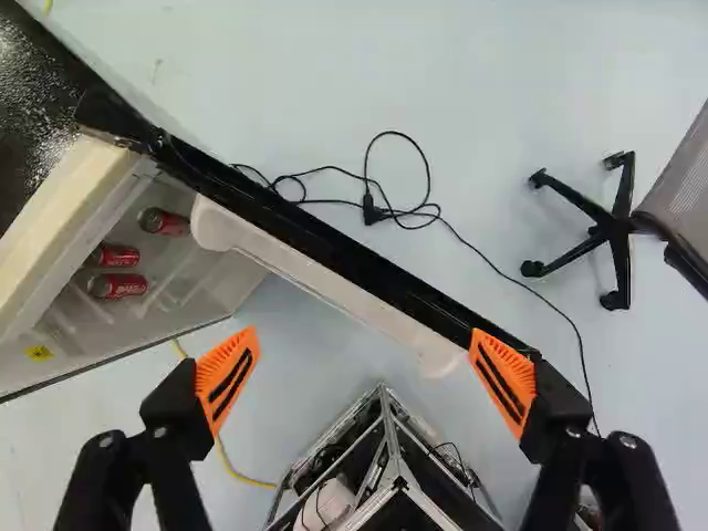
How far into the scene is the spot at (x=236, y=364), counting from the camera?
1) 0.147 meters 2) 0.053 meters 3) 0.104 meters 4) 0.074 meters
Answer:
1
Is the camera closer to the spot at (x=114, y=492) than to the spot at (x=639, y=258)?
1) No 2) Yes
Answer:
2
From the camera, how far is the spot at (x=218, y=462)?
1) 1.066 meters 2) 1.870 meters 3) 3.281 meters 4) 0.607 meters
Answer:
1
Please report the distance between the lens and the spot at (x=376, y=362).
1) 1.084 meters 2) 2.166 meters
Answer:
1
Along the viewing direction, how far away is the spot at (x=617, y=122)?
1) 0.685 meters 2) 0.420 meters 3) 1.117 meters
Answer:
3
